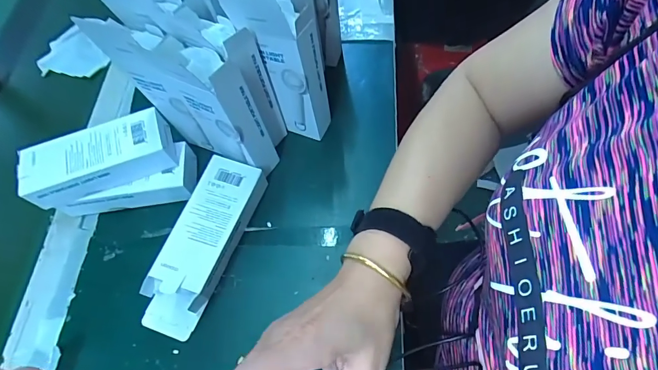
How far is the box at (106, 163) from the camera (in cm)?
46.1
